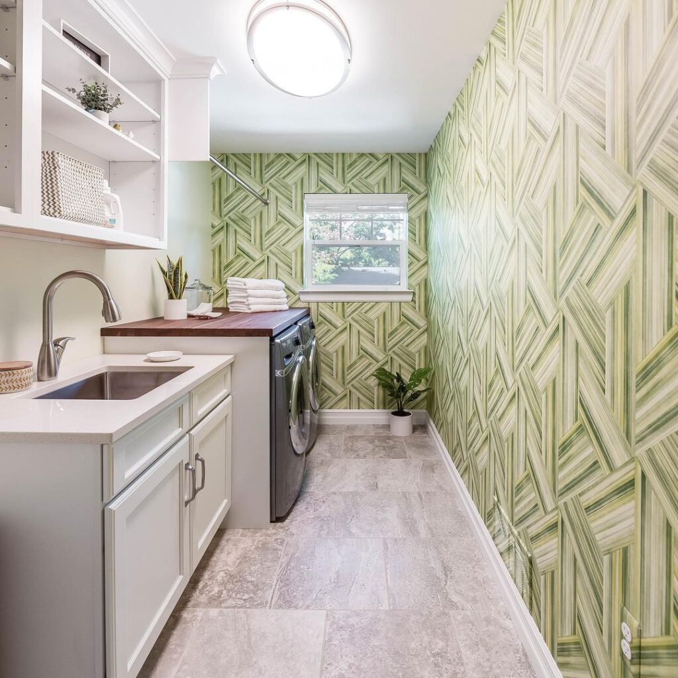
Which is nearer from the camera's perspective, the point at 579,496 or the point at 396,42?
the point at 579,496

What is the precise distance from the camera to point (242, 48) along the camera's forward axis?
2.24 m

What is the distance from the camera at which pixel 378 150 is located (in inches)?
155

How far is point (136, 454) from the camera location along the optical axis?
1258 mm

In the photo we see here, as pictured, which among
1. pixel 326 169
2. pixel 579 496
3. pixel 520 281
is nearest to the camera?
pixel 579 496

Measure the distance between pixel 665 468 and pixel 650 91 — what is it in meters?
0.73

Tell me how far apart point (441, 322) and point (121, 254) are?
212 centimetres

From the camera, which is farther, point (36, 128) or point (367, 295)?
point (367, 295)

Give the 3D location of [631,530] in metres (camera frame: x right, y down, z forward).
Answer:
(0.61, 0.40, 1.00)

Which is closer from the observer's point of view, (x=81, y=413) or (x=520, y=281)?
(x=81, y=413)

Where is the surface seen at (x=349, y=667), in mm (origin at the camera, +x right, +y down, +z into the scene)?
(33, 990, 1452)

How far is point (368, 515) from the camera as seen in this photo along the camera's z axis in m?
2.44

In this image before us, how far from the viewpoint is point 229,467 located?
7.32 ft

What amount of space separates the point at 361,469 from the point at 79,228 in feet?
7.08

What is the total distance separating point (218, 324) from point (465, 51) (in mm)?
1785

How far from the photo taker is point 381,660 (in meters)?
1.48

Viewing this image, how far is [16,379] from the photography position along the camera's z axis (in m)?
1.50

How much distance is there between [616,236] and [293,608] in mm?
1567

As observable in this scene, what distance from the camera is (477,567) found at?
1.99 meters

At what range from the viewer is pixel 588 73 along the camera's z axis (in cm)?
121

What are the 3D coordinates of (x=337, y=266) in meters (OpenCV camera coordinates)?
(-0.01, -0.63, 4.18)

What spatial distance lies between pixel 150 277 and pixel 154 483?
179cm

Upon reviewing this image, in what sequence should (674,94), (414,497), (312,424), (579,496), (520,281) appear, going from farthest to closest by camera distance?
(312,424)
(414,497)
(520,281)
(579,496)
(674,94)
